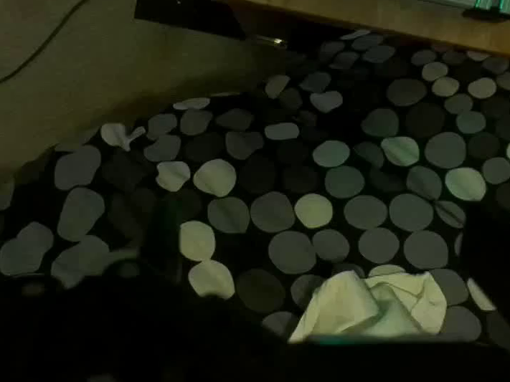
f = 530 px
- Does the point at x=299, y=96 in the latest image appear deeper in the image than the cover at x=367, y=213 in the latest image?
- yes
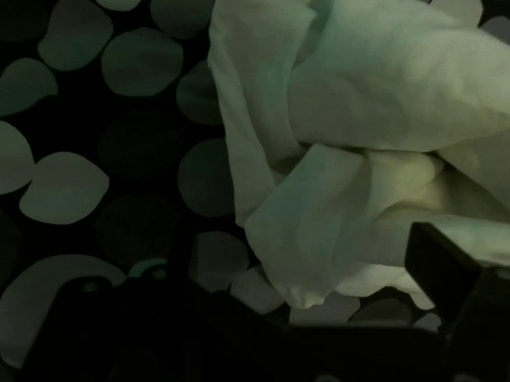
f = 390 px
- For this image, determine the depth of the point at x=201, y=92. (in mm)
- 255 millimeters
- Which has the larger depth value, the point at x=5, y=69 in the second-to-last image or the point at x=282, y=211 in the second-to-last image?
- the point at x=5, y=69 in the second-to-last image
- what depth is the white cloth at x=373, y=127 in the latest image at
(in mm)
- 196 millimeters
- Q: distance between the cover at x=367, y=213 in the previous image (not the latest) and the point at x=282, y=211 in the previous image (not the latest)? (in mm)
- 96 millimeters
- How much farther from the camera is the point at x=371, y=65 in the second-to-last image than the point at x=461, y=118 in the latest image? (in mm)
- 517 millimeters
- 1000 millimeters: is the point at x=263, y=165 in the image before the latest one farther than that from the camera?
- no
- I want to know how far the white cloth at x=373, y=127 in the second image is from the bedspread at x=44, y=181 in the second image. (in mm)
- 200 millimeters
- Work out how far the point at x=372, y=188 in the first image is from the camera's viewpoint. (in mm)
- 601 millimeters
